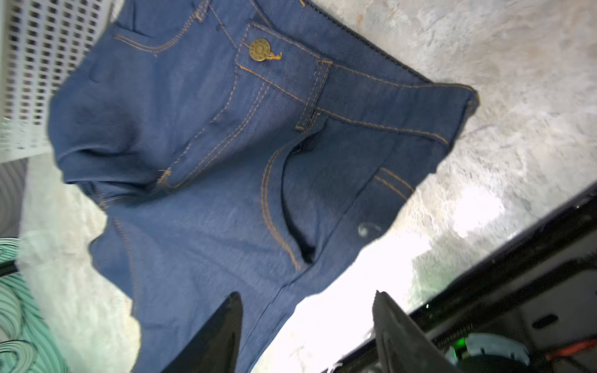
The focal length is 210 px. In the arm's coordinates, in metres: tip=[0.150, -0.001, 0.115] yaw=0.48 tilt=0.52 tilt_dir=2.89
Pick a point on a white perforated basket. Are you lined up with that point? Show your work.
White perforated basket: at (53, 30)
Where the gripper would land: (349, 227)
Offset right in the image ≈ -0.363 m
Offset up in the image ≈ 0.205 m
Image right, in the arm's axes = (cos(yaw), sin(yaw)) = (cos(0.48), sin(0.48)) = (0.887, 0.462)
Image up, in the arm's axes = (-sin(yaw), cos(yaw)) = (-0.462, 0.887)
Move = offset right * image right + offset up * image up = -0.363 * (0.887, 0.462) + 0.205 * (-0.462, 0.887) = (-0.417, 0.014) m
Goal = tip + move = (0.150, -0.001) + (-0.417, 0.014) = (-0.267, 0.013) m
Length of the move = sqrt((-0.417)^2 + 0.014^2) = 0.417 m
Lined up (within 0.02 m)? 0.417 >= 0.02, so no
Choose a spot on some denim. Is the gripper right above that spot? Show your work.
Denim: at (216, 121)
Where the gripper would land: (349, 227)
Offset right in the image ≈ -0.151 m
Offset up in the image ≈ 0.099 m
Image right, in the arm's axes = (cos(yaw), sin(yaw)) = (cos(0.48), sin(0.48)) = (0.887, 0.462)
Image up, in the arm's axes = (-sin(yaw), cos(yaw)) = (-0.462, 0.887)
Move = offset right * image right + offset up * image up = -0.151 * (0.887, 0.462) + 0.099 * (-0.462, 0.887) = (-0.180, 0.018) m
Goal = tip + move = (0.150, -0.001) + (-0.180, 0.018) = (-0.030, 0.017) m
Length of the move = sqrt((-0.180)^2 + 0.018^2) = 0.181 m
Lined up (within 0.02 m)? 0.181 >= 0.02, so no
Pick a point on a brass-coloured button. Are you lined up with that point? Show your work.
Brass-coloured button: at (260, 49)
Where the gripper would land: (349, 227)
Offset right in the image ≈ -0.091 m
Offset up in the image ≈ 0.159 m
Image right, in the arm's axes = (cos(yaw), sin(yaw)) = (cos(0.48), sin(0.48)) = (0.887, 0.462)
Image up, in the arm's axes = (-sin(yaw), cos(yaw)) = (-0.462, 0.887)
Move = offset right * image right + offset up * image up = -0.091 * (0.887, 0.462) + 0.159 * (-0.462, 0.887) = (-0.154, 0.099) m
Goal = tip + move = (0.150, -0.001) + (-0.154, 0.099) = (-0.004, 0.098) m
Length of the move = sqrt((-0.154)^2 + 0.099^2) = 0.183 m
Lined up (within 0.02 m)? 0.183 >= 0.02, so no
